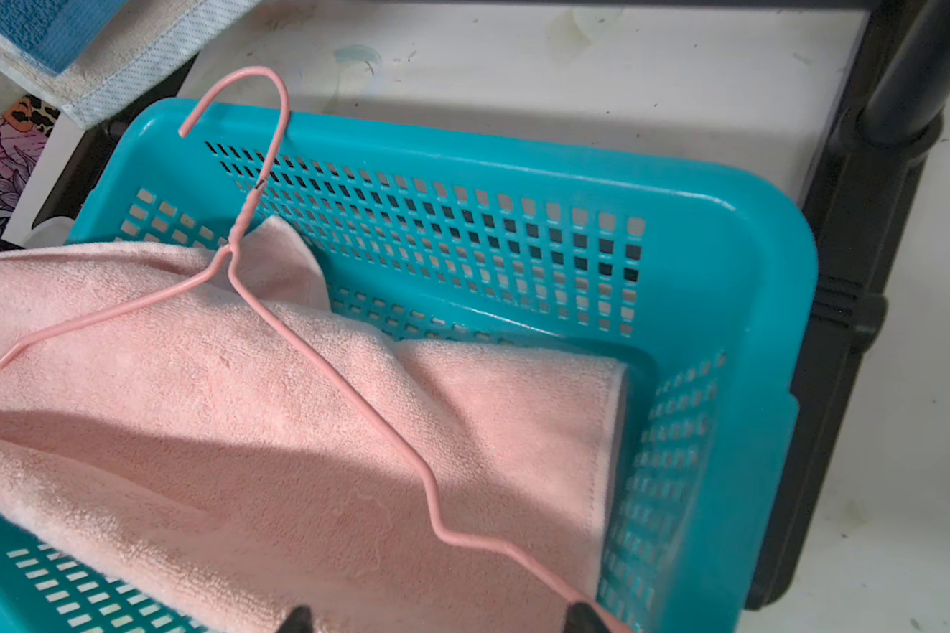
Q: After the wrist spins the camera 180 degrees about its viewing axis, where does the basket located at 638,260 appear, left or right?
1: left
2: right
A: 1
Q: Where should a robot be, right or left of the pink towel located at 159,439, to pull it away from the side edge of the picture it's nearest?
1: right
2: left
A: 1
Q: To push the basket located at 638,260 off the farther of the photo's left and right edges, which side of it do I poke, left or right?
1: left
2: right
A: 2
